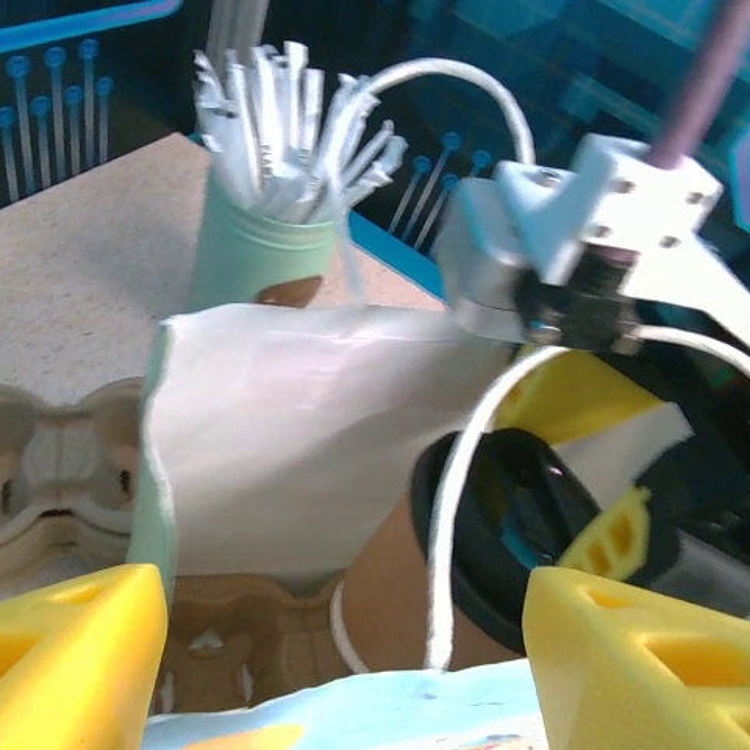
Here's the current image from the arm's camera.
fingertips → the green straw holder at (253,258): 37 centimetres.
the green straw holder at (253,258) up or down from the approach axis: Down.
